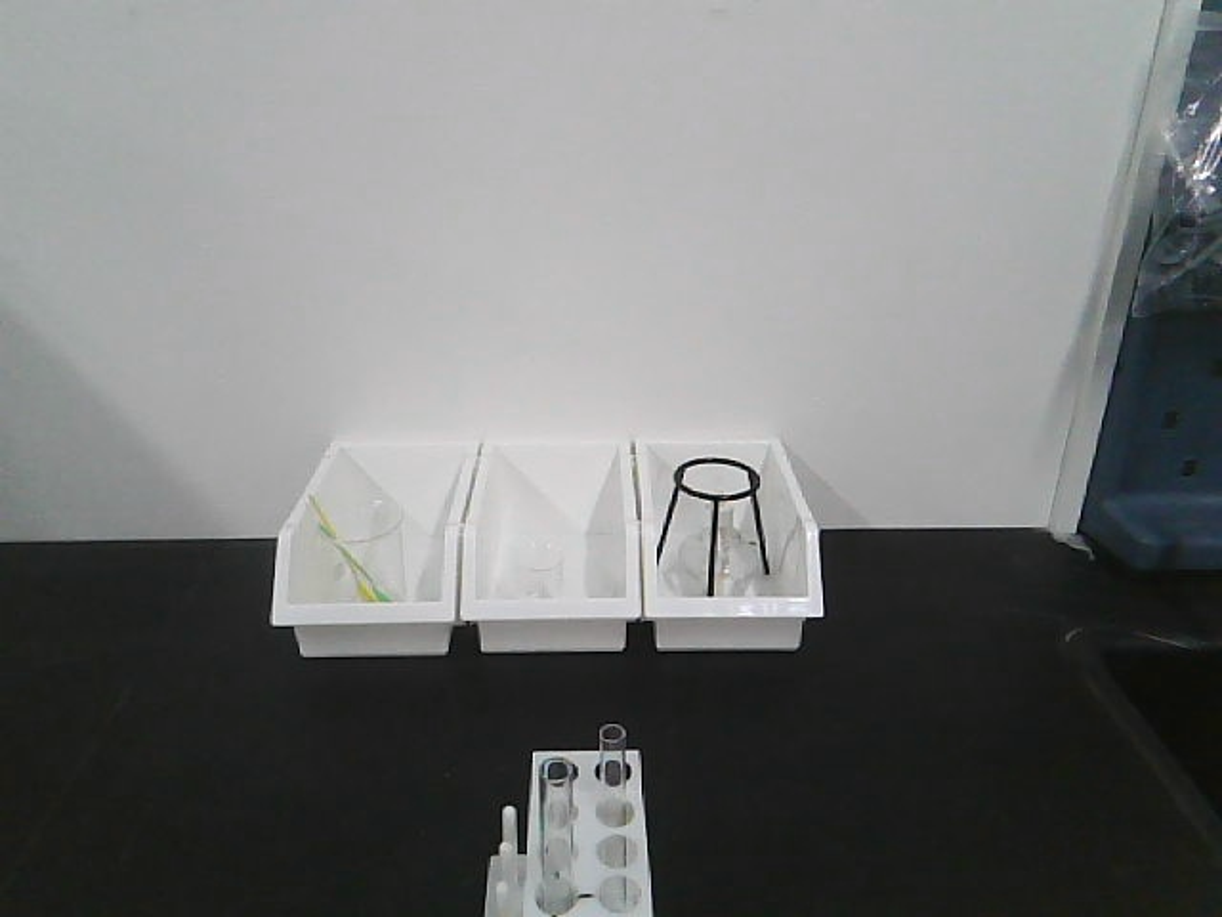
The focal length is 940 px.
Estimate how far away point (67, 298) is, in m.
0.911
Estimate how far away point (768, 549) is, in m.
0.959
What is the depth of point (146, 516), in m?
1.019
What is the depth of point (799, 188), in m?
0.891
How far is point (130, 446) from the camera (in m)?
0.986
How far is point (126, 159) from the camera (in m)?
0.862
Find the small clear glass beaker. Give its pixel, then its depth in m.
(533, 583), 0.928 m
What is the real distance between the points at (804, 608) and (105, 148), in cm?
75.3
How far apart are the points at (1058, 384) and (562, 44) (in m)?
0.607
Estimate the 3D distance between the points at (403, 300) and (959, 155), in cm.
54.9
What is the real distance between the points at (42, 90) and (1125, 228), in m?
1.005
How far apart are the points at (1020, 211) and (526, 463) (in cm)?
54.9
